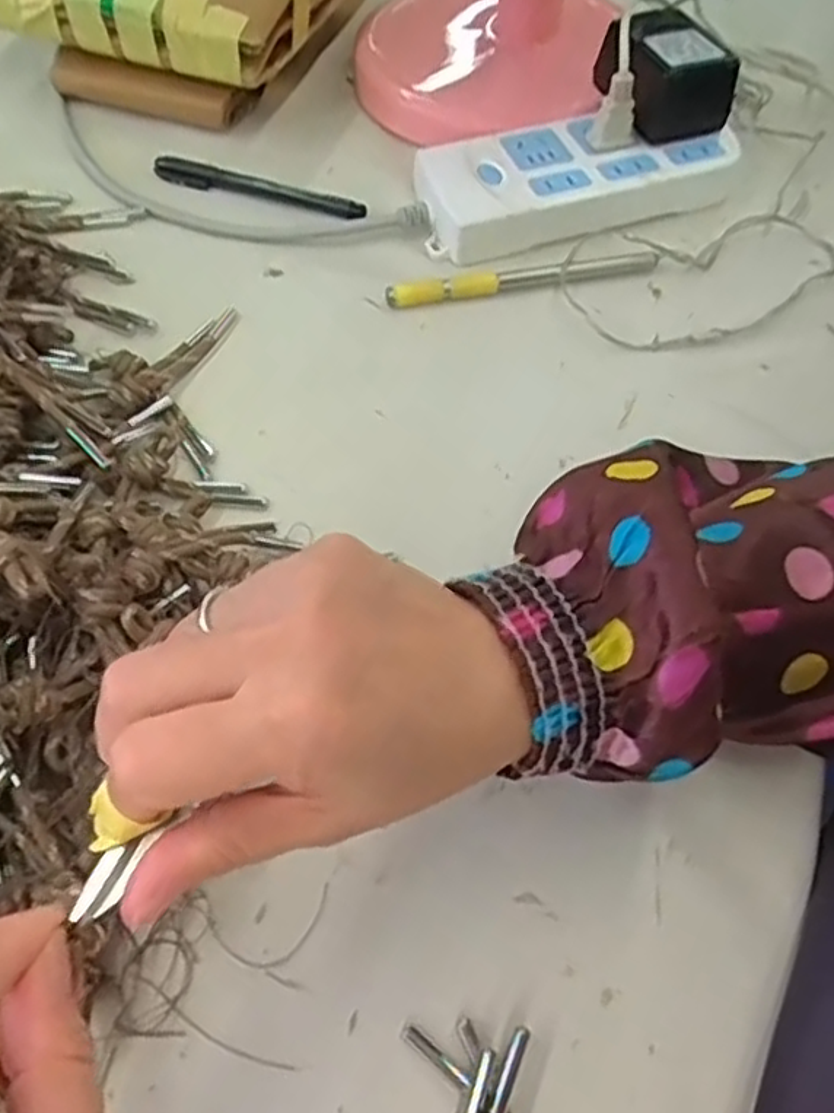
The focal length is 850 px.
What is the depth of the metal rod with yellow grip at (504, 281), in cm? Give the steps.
Edge pixels: (385, 299), (657, 259)
Actual size ~ 14.9 cm
Apparent size = sqrt((657 - 385)**2 + (299 - 259)**2) = 275 px
Distance from the camera = focal length * actual size / apparent size = 850 * 14.9 / 275 = 46.1 cm
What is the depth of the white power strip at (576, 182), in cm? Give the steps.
Edge pixels: (427, 211), (740, 146)
Actual size ~ 18.5 cm
Apparent size = sqrt((740 - 427)**2 + (211 - 146)**2) = 320 px
Distance from the camera = focal length * actual size / apparent size = 850 * 18.5 / 320 = 49.1 cm
